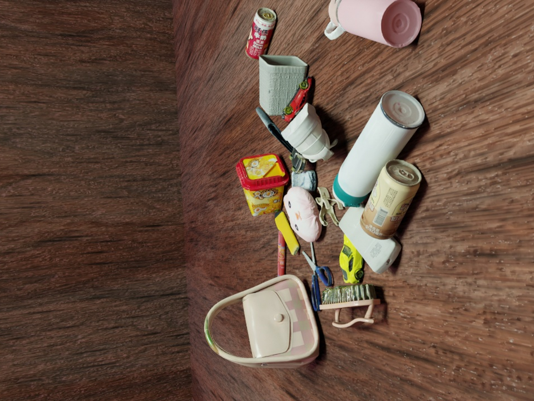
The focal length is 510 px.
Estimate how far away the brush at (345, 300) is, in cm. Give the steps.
Opposite edges: (318, 304), (379, 304)
Actual span across the view ~ 10.4 cm
Span in pixels = 379 - 318 = 61 px
Distance from the camera = focal length * actual span / span in pixels = 510 * 10.4 / 61 = 87.0 cm
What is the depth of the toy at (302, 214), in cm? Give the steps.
Opposite edges: (293, 187), (313, 241)
Actual span across the view ~ 12.4 cm
Span in pixels = sqrt((313 - 293)**2 + (241 - 187)**2) = 58 px
Distance from the camera = focal length * actual span / span in pixels = 510 * 12.4 / 58 = 109.0 cm
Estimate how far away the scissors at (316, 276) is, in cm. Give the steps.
Opposite edges: (312, 242), (317, 311)
Actual span across the view ~ 14.7 cm
Span in pixels = sqrt((317 - 312)**2 + (311 - 242)**2) = 69 px
Distance from the camera = focal length * actual span / span in pixels = 510 * 14.7 / 69 = 108.7 cm
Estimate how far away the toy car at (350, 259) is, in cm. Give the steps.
Opposite edges: (345, 235), (345, 283)
Actual span across the view ~ 8.5 cm
Span in pixels = 283 - 235 = 48 px
Distance from the camera = focal length * actual span / span in pixels = 510 * 8.5 / 48 = 90.3 cm
